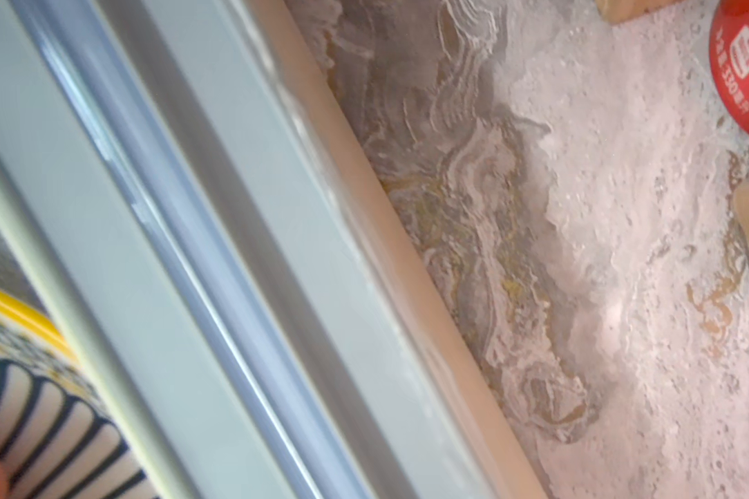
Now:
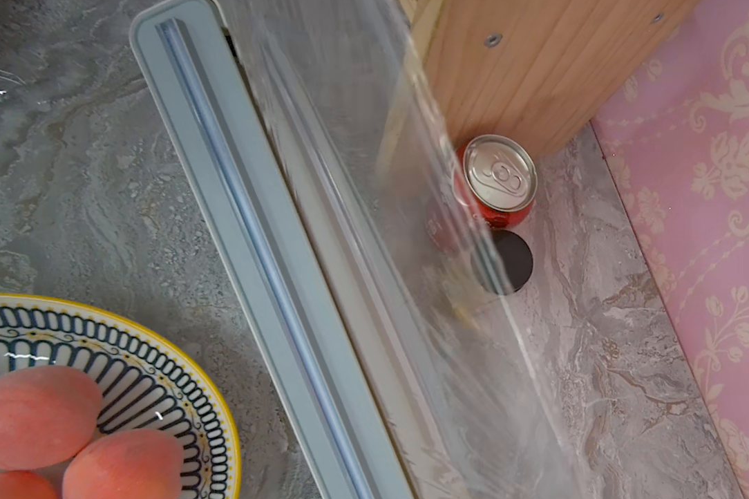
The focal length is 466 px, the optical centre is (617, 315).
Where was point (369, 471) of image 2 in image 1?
out of view
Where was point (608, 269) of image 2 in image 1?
out of view
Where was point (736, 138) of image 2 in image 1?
out of view
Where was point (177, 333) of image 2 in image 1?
hidden
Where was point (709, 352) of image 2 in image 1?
out of view
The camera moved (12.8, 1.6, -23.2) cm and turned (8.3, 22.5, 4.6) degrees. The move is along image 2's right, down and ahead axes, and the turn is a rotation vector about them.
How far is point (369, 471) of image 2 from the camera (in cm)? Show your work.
Match in image 1: out of view, so can't triangulate
Depth ≈ 28.9 cm
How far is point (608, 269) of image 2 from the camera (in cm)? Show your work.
Match in image 1: out of view, so can't triangulate
Depth ≈ 51.3 cm
